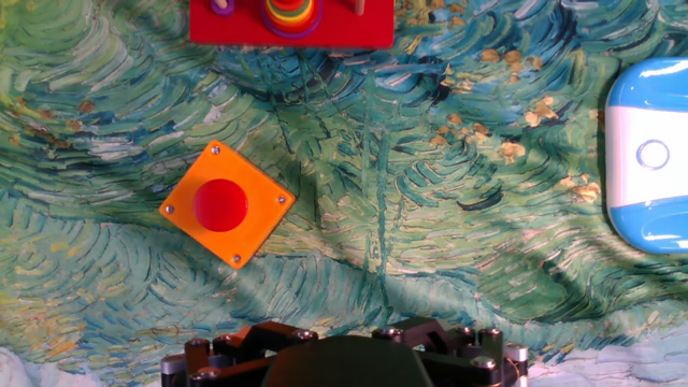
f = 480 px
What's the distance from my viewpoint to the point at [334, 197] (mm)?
The camera is 443 mm from the point at [334, 197].
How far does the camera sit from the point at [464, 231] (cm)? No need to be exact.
Maybe 45 cm.
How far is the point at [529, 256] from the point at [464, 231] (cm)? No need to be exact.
I'd say 6 cm.
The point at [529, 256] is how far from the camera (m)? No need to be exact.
Maybe 0.45 m.
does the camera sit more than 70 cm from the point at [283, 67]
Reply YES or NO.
NO.
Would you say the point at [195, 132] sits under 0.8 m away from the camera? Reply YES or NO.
YES.
